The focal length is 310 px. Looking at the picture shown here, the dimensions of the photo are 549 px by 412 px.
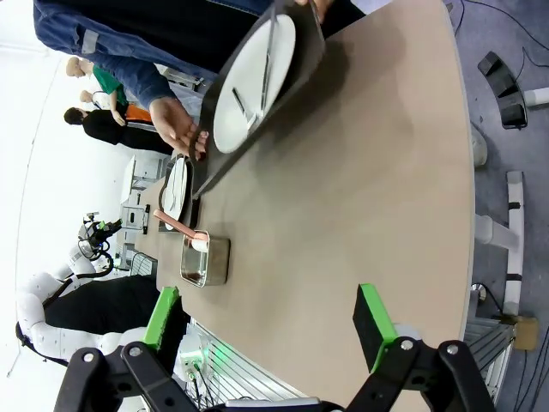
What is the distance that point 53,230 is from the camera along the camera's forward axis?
12.415ft

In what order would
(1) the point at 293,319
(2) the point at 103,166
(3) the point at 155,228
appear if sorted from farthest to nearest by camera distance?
(2) the point at 103,166 > (3) the point at 155,228 > (1) the point at 293,319

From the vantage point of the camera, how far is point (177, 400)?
0.233 feet

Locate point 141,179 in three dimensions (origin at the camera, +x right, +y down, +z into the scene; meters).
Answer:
(-2.043, -0.485, 4.449)

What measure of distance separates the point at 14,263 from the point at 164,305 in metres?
4.924

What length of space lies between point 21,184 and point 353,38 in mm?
4948

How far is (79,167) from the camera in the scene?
4.170m

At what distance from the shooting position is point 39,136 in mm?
3762

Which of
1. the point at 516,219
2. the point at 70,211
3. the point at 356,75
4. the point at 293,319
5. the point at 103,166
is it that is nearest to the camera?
the point at 356,75

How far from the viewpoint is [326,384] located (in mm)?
389

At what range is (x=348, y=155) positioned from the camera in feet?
1.411

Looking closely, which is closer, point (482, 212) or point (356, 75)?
point (356, 75)

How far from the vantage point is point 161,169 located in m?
4.934

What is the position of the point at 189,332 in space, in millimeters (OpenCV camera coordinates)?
(-355, 498, 1182)

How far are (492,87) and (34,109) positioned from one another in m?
5.570

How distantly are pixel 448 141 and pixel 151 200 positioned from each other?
101.69 inches

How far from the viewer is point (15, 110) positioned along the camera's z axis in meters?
3.468

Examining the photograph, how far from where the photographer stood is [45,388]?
2696 millimetres

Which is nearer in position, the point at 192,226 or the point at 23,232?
the point at 192,226

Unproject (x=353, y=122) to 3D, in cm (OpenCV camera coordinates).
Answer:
(11.3, -12.9, 42.8)

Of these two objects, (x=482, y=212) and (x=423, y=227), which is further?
(x=482, y=212)

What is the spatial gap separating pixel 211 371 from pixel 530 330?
1.115 metres

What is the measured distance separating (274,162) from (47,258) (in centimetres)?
458.9
